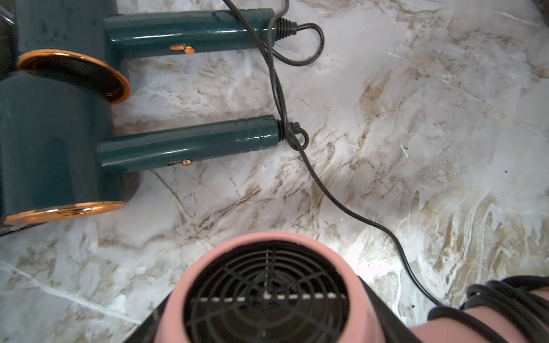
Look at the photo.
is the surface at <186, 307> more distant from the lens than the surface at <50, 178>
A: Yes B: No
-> B
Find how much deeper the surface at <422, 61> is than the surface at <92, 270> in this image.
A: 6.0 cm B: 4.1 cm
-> B
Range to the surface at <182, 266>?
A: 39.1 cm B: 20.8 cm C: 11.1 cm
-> B
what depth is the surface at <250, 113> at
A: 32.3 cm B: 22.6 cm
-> B
